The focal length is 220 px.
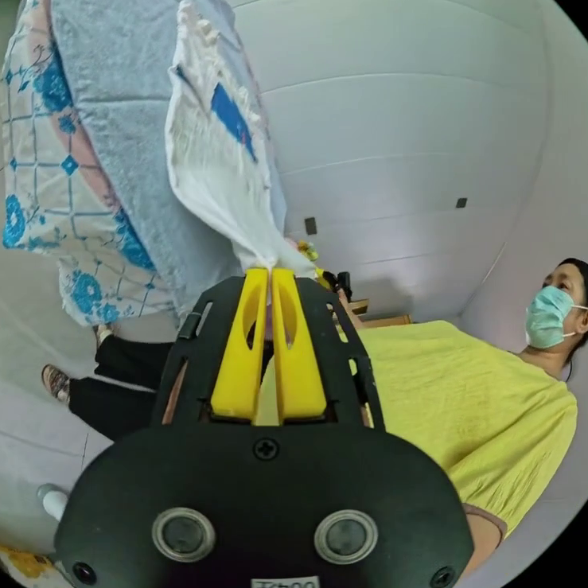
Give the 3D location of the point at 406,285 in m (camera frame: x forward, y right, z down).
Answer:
(2.228, 1.195, -0.075)

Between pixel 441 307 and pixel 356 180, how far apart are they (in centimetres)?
220.6

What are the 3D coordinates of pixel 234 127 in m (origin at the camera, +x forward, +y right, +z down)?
(0.542, -0.167, -0.499)

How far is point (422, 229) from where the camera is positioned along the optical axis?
163.5 cm

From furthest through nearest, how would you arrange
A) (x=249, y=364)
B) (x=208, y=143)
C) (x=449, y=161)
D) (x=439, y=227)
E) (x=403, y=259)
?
(x=403, y=259)
(x=439, y=227)
(x=449, y=161)
(x=208, y=143)
(x=249, y=364)

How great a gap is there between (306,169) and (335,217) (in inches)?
16.90

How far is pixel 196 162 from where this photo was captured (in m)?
0.346

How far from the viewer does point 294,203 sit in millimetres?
1480

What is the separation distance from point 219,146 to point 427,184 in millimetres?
1478

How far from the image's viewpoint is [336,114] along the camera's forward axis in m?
0.997

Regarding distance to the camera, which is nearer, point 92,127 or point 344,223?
point 92,127

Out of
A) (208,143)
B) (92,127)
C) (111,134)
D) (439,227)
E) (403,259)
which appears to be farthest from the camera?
(403,259)

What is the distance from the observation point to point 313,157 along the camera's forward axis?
3.984 feet

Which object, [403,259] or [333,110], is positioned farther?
[403,259]

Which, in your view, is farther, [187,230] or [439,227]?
[439,227]

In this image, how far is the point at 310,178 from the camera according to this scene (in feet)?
4.360

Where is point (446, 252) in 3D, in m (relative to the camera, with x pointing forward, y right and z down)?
(1.833, 1.444, -0.352)

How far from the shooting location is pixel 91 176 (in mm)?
150

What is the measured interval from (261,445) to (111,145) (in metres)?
0.302

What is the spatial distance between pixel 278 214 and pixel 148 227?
86.8 cm

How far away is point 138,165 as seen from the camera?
209 mm

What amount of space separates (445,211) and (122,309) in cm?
200.3

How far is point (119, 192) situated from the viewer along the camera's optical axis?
18.3cm
